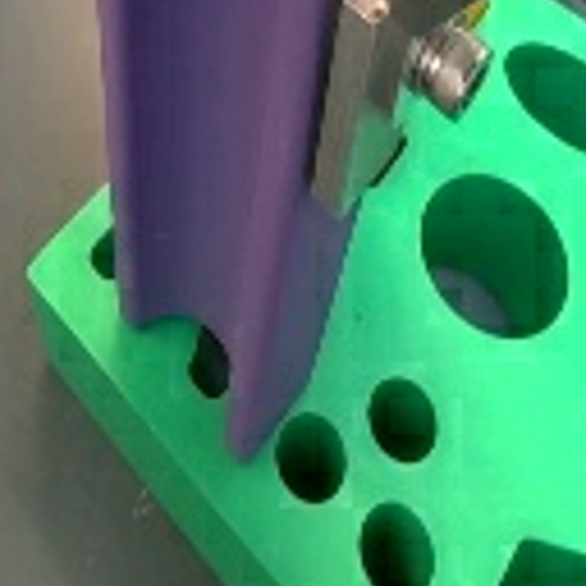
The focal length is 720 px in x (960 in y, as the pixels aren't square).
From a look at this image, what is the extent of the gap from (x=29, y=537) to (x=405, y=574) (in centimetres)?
13.0

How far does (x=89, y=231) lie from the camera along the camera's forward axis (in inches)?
9.83

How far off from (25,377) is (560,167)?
21.9 cm

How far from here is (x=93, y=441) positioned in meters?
0.273

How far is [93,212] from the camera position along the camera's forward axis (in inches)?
9.97

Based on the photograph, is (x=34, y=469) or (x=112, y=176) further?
(x=34, y=469)

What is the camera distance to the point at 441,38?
0.115m

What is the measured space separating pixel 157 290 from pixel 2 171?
0.447 feet

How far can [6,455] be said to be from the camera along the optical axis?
10.46 inches

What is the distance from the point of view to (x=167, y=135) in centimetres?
17.4

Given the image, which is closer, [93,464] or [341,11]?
[341,11]

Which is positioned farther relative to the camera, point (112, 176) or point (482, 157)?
point (482, 157)

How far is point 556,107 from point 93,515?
23.7 cm

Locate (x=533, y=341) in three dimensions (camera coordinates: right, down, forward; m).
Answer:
(0.080, 0.011, 0.257)

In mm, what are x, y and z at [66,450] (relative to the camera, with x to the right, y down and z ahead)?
(-86, 45, 269)

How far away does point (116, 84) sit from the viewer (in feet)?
0.535

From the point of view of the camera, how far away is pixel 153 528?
10.39 inches

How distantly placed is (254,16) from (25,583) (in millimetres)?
183

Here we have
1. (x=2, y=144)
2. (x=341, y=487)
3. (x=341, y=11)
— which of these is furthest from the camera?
(x=2, y=144)

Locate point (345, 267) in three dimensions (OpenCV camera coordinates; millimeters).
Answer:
(18, -7, 258)

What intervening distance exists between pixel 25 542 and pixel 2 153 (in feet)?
0.449

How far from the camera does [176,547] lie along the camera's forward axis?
0.863 ft

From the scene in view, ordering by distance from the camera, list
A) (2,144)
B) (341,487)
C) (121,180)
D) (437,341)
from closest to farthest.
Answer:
(121,180) < (341,487) < (437,341) < (2,144)
